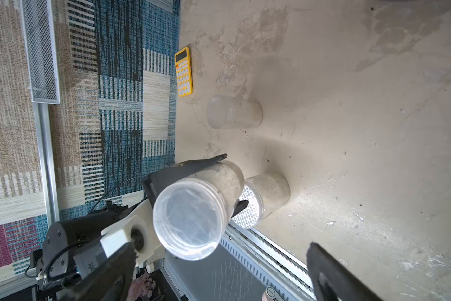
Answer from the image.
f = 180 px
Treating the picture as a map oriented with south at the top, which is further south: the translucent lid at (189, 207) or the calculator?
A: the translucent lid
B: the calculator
B: the calculator
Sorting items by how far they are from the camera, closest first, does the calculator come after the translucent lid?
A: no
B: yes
B: yes
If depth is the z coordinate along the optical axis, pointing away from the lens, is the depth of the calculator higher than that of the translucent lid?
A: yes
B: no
A: yes
